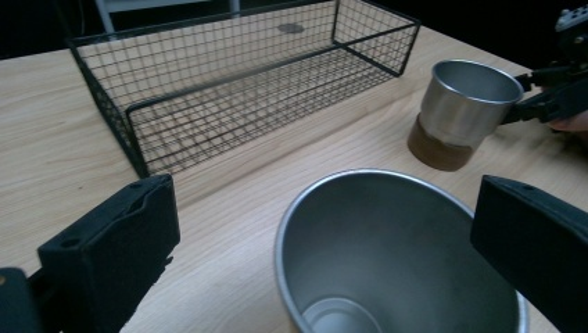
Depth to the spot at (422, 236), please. Roughly 0.146 metres
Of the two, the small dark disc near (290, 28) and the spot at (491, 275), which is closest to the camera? The spot at (491, 275)
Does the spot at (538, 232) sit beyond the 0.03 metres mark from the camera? Yep
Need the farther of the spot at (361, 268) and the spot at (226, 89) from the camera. The spot at (226, 89)
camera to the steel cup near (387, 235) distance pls Roughly 0.158 metres
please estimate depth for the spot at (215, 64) Roughly 0.423 metres
